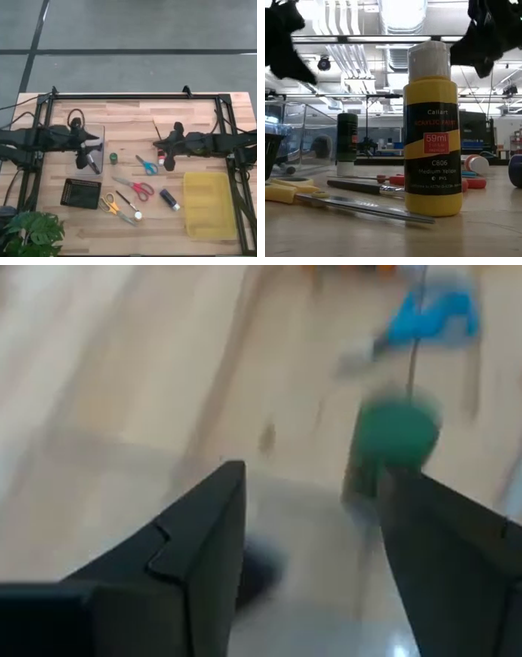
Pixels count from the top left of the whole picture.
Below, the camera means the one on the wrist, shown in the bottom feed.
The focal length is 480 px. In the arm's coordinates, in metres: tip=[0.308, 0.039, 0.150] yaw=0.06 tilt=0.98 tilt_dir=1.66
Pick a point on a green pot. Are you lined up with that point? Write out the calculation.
Green pot: pixel (393, 425)
Spot straight below the gripper: (306, 625)
Error right in the picture: about 0.036 m
Error up in the picture: about 0.055 m
Picture right, in the arm's axes = (cos(yaw), sin(yaw)) = (cos(0.06), sin(0.06)) = (0.998, 0.060)
Picture up, in the arm's axes = (-sin(yaw), cos(yaw)) = (-0.060, 0.998)
Move = error right * picture right + error up * picture up = 0.036 * (0.998, 0.060) + 0.055 * (-0.060, 0.998) = (0.033, 0.057) m
Target = tip + move = (0.308, 0.039) + (0.033, 0.057) = (0.341, 0.096) m
Length of the move = sqrt(0.033^2 + 0.057^2) = 0.066 m
Lined up (within 0.02 m)? 0.066 >= 0.02, so no
